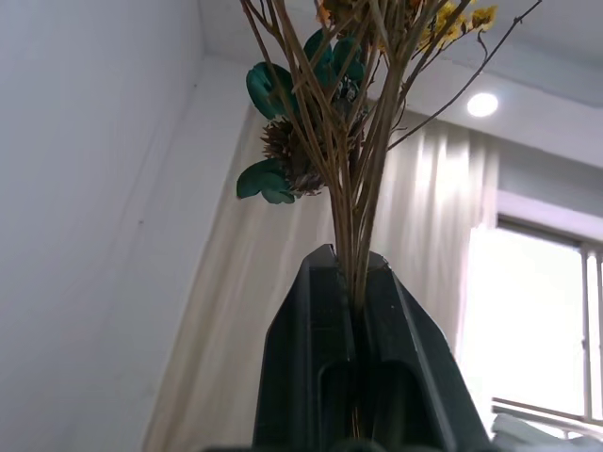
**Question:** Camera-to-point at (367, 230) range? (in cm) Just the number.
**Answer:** 7.9

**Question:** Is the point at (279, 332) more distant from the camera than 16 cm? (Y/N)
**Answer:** N

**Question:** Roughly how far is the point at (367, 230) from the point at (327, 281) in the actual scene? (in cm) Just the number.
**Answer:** 1.4

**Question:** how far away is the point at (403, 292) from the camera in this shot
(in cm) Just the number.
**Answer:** 7.2

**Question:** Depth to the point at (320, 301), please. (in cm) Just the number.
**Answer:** 7.0

